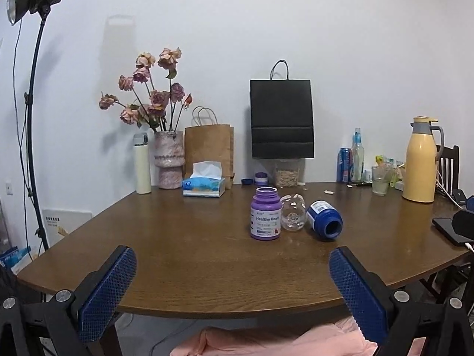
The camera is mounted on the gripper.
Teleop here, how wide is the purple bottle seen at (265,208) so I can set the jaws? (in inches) 2
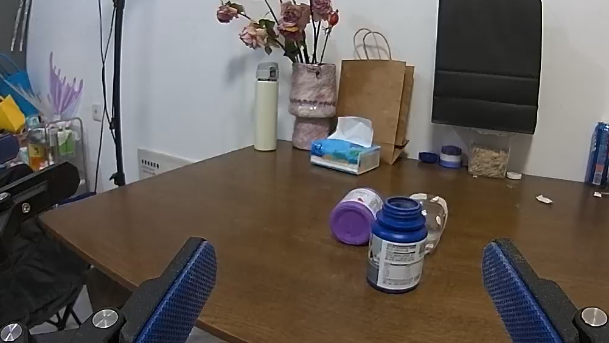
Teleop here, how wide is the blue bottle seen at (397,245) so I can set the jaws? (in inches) 2
